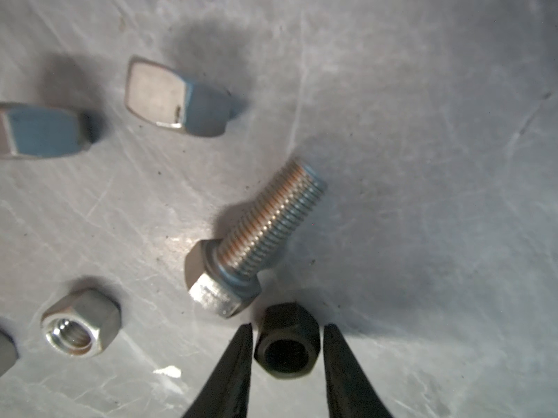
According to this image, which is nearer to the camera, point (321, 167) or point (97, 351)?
point (321, 167)

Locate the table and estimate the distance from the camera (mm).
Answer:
(468,181), 76 mm

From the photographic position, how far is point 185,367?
0.116 meters

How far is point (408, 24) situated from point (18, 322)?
19.3cm

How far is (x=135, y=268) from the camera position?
0.326 feet

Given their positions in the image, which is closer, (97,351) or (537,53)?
(537,53)

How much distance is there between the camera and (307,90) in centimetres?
7.2

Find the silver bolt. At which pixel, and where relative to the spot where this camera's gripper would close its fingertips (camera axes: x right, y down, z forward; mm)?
(250, 239), offset (-11, -39, -24)

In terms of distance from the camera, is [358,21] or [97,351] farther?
[97,351]

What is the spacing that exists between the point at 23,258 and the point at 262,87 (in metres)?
0.119

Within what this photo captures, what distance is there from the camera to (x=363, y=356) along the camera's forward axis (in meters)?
0.105

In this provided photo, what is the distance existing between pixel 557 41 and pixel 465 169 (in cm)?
3.8

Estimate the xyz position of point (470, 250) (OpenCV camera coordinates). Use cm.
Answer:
(7.1, 1.4, 8.4)

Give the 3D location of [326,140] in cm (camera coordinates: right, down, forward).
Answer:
(1.6, -2.1, 7.6)

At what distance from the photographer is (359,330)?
0.328 ft

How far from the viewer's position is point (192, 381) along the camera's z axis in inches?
4.66

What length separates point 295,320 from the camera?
0.290ft

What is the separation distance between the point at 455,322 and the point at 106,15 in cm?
16.0

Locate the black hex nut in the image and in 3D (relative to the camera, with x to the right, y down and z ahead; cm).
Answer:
(287, 347), at (0.3, 5.2, 9.6)

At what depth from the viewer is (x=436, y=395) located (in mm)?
109
